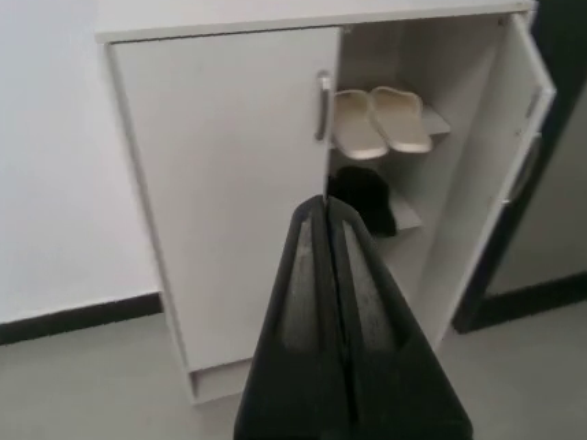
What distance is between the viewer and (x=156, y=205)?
546 mm

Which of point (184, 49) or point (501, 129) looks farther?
point (501, 129)

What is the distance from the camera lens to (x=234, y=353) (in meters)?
0.826

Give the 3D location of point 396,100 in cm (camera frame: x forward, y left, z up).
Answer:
(71.4, -16.1, 18.9)

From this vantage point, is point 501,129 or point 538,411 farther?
point 538,411

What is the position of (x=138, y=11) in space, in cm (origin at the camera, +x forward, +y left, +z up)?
(44.6, 15.3, 20.7)

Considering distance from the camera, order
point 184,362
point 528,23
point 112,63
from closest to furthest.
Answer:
1. point 112,63
2. point 528,23
3. point 184,362

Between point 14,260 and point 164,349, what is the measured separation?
1.203ft

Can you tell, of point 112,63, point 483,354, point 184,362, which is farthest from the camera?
point 483,354

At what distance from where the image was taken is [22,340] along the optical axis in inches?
39.74

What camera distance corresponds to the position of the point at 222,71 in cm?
46.9

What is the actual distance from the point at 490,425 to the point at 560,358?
281 mm

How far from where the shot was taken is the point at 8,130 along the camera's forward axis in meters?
0.715

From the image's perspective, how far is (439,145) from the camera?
780mm

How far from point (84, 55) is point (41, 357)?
68.5cm

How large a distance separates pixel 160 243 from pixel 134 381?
52.9cm

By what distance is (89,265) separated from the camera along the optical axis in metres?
0.946

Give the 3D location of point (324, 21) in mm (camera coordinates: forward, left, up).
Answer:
(472, -32, 207)

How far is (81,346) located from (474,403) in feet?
2.938

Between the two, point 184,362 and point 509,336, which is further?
point 509,336

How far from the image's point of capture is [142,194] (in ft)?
1.718

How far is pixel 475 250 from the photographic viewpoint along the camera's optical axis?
2.442 feet

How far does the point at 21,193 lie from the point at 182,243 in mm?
394
